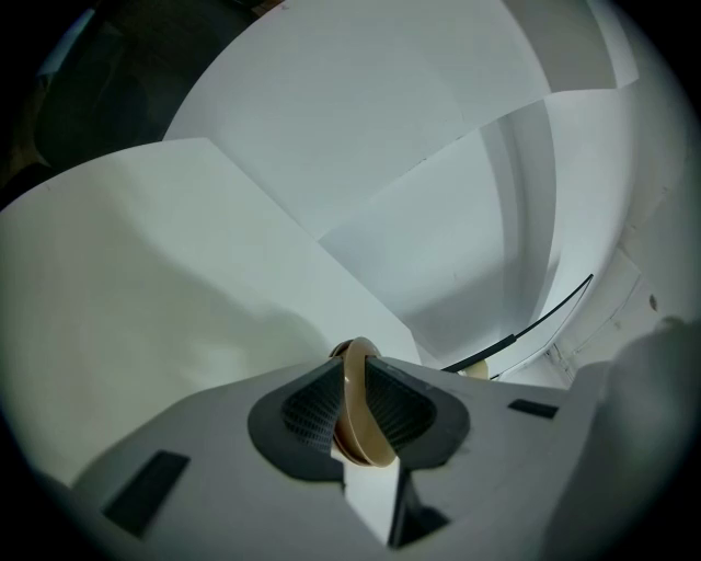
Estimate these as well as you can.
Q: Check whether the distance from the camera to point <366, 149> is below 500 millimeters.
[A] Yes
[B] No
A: A
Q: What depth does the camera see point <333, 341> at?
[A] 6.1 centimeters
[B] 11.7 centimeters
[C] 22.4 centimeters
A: C
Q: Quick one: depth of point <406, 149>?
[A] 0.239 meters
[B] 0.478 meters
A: A
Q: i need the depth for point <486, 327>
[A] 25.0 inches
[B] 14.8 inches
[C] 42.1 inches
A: C
